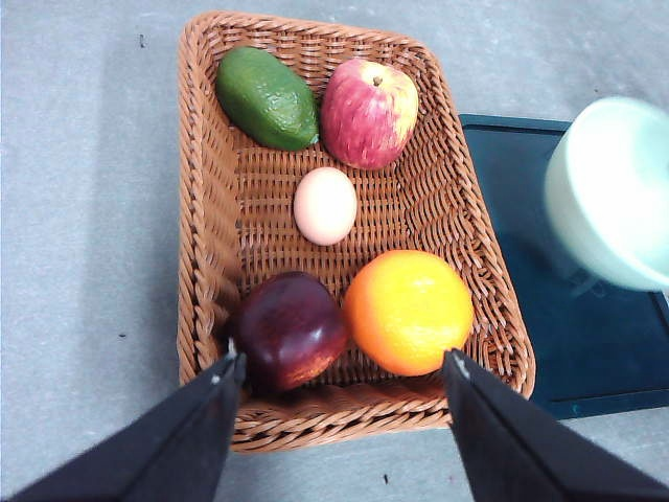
Q1. What's the z-distance of the spot at 58,109 from the camera?
A1. Around 13.7 inches

Q2. What's the z-distance of the spot at 457,130 from the camera?
A2. Around 13.9 inches

Q3. What's the z-distance of the spot at 585,349 from the camera?
A3. Around 14.4 inches

Q4. What's the z-distance of the spot at 95,118 from the camera?
A4. Around 13.9 inches

Q5. What's the z-distance of the spot at 76,412 from the camera?
A5. Around 10.4 inches

Q6. What's the z-distance of the spot at 264,240 from the camera?
A6. Around 13.0 inches

Q7. depth from camera for the spot at 333,473
A7. Around 11.2 inches

Q8. Please compute the straight-line distance between the spot at 457,130 and the spot at 95,118.
A8. Around 10.5 inches

